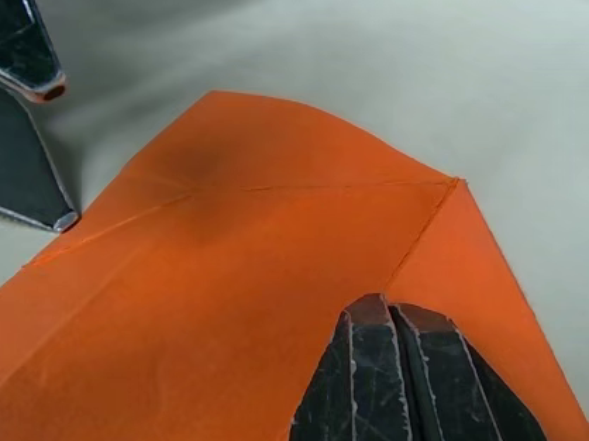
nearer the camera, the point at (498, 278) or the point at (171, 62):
The point at (498, 278).
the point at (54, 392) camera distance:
103 mm.
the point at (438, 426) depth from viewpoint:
61 mm.
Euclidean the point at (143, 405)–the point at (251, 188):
54 mm.
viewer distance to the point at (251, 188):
130 mm.
